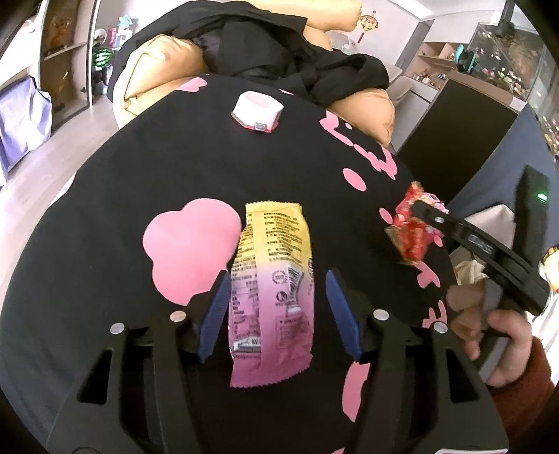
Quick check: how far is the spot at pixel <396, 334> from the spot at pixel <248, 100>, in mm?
282 millimetres.
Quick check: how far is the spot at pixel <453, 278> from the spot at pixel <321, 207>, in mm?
281 millimetres.
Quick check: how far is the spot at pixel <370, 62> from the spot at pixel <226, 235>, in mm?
536 millimetres.
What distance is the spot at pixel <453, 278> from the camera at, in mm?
266 millimetres.
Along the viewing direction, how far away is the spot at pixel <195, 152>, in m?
0.195 metres.
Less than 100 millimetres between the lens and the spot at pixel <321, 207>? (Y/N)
N.
